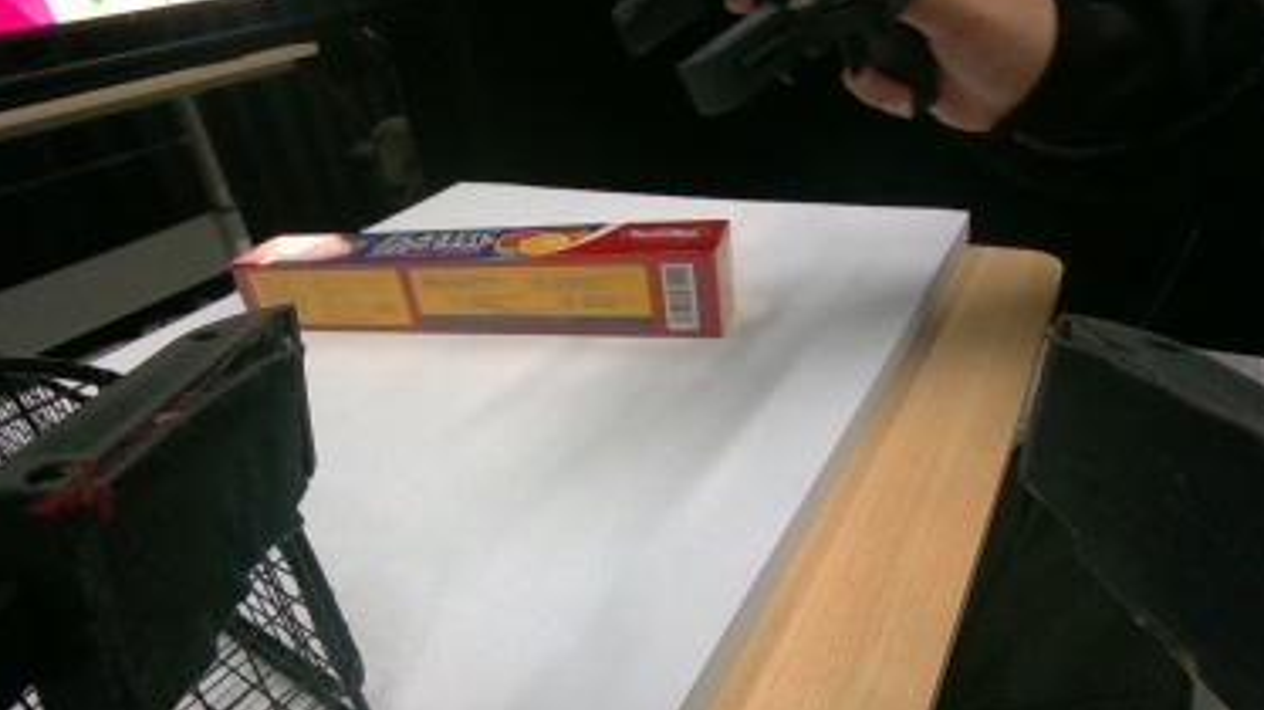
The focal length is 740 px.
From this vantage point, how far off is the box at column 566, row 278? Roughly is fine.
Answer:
0.43 metres.
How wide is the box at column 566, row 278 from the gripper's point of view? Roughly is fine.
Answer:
0.07 metres.
